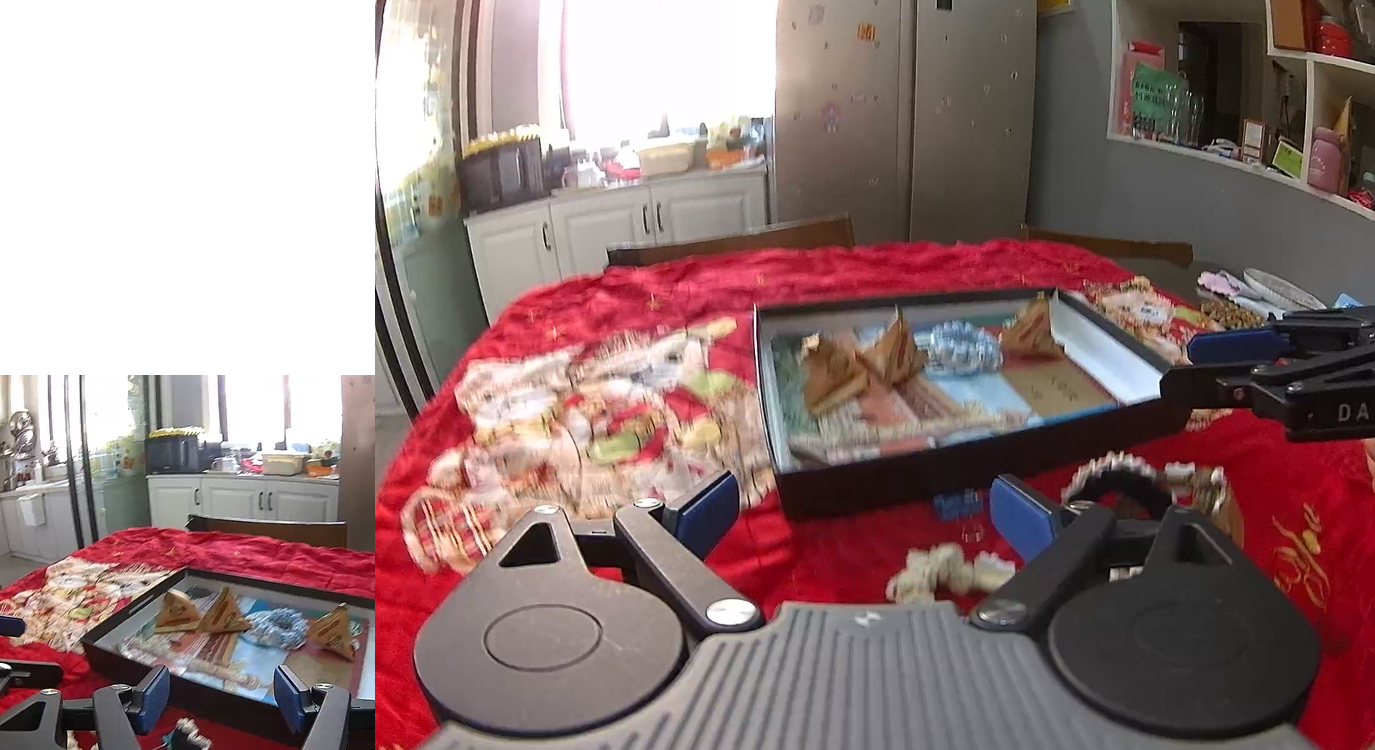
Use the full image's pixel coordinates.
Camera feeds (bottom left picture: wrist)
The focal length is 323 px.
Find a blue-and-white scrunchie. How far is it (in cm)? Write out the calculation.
Pixel: (279, 626)
Edges: (248, 622), (306, 632)
Apparent size = sqrt((306 - 248)^2 + (632 - 622)^2) = 59 px
Physical size: about 6.9 cm
Depth = focal length * physical size / apparent size = 323 * 6.9 / 59 = 37.8 cm
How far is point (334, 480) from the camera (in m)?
1.71
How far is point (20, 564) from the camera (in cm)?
298.1
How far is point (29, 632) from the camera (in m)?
0.40
